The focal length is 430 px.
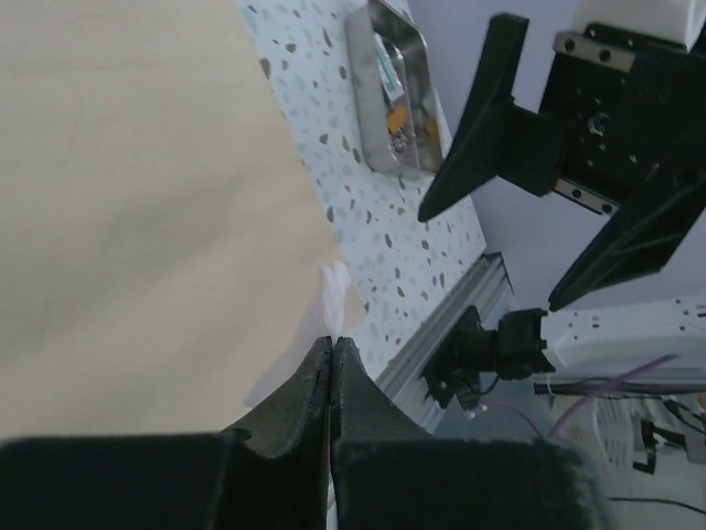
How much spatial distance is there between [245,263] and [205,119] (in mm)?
132

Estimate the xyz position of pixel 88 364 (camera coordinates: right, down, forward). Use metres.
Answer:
(-0.179, 0.063, 0.281)

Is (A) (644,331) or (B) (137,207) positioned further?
(A) (644,331)

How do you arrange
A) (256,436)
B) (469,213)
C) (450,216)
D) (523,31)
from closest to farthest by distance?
1. (256,436)
2. (523,31)
3. (450,216)
4. (469,213)

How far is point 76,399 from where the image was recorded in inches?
10.72

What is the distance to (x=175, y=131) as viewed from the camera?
0.356 meters

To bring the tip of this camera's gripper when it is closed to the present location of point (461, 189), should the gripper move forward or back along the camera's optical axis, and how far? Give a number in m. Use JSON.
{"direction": "forward", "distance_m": 0.127}

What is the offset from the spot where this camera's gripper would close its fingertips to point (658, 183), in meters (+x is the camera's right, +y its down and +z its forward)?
(0.145, -0.063, 0.048)

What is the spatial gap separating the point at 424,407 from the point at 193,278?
0.373 meters

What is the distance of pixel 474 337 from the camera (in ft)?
2.092

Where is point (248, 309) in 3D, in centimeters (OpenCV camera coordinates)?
(-10.0, 3.7, 38.7)

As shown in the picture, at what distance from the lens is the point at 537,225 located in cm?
82.7

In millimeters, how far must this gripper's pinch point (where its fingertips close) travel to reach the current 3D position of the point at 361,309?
363

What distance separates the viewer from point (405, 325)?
0.585 m

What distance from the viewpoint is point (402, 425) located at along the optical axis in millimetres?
75

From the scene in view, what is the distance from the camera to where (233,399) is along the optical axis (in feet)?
1.183

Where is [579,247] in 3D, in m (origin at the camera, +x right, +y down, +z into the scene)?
(0.415, -0.039, 0.808)

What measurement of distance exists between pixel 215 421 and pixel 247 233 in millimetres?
165

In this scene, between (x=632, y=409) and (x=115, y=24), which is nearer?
(x=115, y=24)

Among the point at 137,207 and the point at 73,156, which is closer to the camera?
the point at 73,156

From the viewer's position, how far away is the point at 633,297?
0.778m

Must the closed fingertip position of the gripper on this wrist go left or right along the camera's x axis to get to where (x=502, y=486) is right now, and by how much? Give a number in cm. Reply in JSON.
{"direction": "right", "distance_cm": 1.9}

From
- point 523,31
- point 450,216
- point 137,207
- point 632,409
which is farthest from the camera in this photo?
point 632,409

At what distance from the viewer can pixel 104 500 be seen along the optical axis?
3.0 cm

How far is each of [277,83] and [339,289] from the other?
38.3cm

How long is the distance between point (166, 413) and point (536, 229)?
0.733 metres

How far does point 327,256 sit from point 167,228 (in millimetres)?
184
